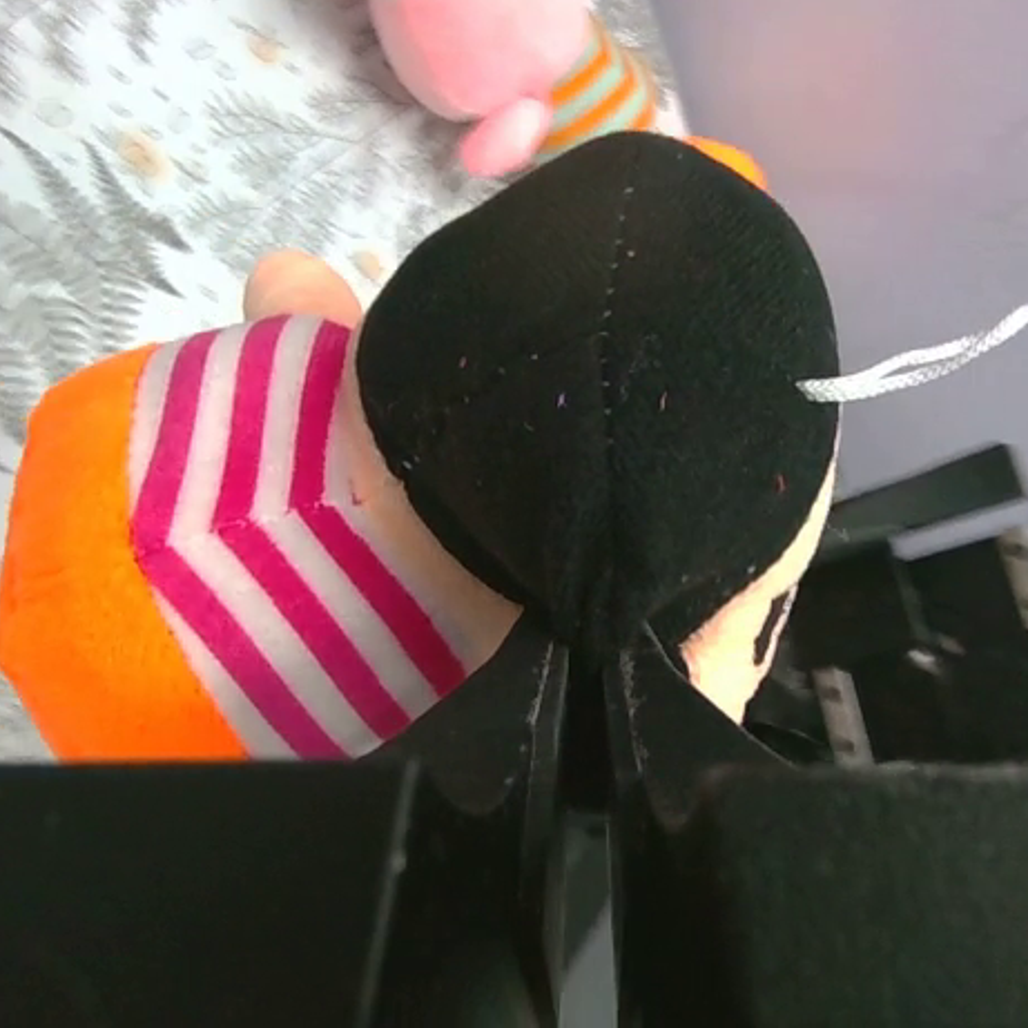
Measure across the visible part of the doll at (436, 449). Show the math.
True size ≈ 13.3 cm
Endpoints: (17, 490), (836, 411)
Size in the image = √((836 - 17)² + (490 - 411)²) = 823 px
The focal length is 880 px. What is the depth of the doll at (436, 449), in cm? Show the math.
Distance from the camera = focal length · true size / size in the image = 880 · 13.3 / 823 = 14.2 cm
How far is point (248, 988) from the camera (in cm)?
2.9
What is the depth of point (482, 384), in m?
0.119
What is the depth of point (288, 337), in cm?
14.2
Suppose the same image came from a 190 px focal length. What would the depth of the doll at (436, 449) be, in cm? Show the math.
Distance from the camera = focal length · true size / size in the image = 190 · 13.3 / 823 = 3.1 cm
